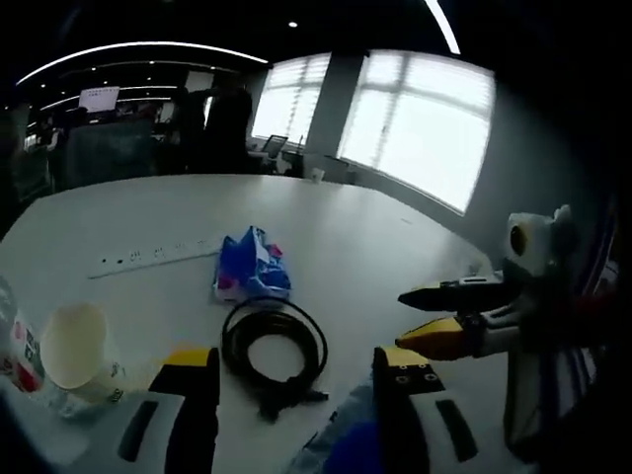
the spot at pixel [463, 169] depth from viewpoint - 1.6 meters
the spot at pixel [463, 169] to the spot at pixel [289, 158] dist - 2.4 meters
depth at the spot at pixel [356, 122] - 2.5 meters
